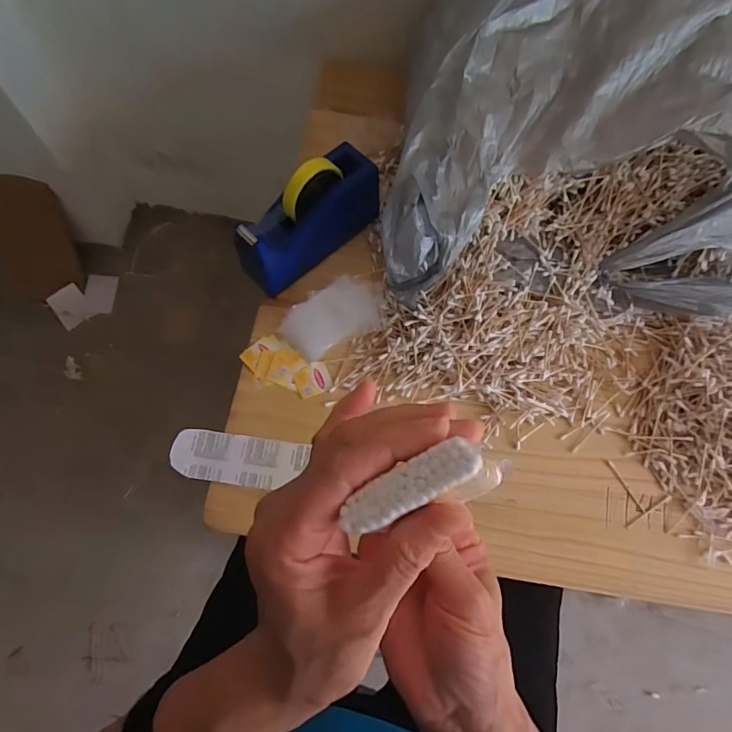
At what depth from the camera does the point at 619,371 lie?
1.957ft

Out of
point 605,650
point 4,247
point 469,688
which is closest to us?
point 469,688

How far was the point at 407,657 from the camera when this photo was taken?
238mm

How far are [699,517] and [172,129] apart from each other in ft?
3.977

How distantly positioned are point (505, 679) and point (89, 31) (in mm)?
1136

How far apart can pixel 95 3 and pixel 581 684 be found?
1546mm

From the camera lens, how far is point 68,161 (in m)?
0.942

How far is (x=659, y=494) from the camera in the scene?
547 mm

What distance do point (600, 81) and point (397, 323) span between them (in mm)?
359

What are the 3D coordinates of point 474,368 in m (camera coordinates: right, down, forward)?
(0.136, 0.003, 0.587)

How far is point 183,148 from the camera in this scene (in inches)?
43.68

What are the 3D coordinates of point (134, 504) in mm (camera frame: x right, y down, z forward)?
(-499, 298, 1009)

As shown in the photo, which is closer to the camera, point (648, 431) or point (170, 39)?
point (648, 431)

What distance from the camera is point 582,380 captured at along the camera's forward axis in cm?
58.7

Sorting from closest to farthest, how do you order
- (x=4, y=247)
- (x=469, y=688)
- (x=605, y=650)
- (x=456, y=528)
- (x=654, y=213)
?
(x=456, y=528), (x=469, y=688), (x=654, y=213), (x=605, y=650), (x=4, y=247)

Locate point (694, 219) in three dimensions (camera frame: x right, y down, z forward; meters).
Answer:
(0.381, -0.170, 0.543)

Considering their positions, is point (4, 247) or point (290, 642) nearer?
point (290, 642)

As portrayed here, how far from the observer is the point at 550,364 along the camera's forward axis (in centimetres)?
59.3

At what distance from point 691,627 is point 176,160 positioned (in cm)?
148.9

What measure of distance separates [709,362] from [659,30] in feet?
1.255

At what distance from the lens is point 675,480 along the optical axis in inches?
21.58

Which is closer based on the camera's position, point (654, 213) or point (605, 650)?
point (654, 213)

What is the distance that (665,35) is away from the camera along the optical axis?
52.1 centimetres
